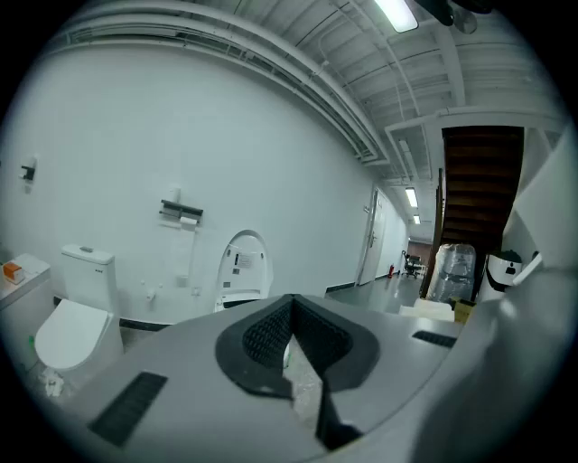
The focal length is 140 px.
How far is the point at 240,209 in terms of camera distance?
1070 millimetres

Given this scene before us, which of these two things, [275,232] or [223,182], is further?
[275,232]

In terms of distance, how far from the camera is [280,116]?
46.21 inches

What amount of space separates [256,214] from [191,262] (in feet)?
2.123

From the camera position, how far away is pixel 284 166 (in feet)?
4.143

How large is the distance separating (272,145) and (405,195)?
152.80 inches

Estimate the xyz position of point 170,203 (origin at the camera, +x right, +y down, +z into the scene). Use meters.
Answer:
(-0.761, -0.175, 0.700)

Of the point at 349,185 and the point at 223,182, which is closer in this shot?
the point at 223,182

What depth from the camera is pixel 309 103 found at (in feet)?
3.971

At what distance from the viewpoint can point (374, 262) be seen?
8.997 feet

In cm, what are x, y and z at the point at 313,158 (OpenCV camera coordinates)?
(28.2, -83.9, 147.8)

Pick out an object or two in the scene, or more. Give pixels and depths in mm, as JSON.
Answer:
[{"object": "raised lid", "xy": [244, 265], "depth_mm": 948}]

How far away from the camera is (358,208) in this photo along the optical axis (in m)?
2.154

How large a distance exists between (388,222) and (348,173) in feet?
7.096

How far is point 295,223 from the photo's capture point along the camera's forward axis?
140.2 cm

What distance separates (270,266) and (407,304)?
7.834ft

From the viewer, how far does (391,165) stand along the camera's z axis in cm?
216.7

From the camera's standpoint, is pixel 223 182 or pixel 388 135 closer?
pixel 223 182
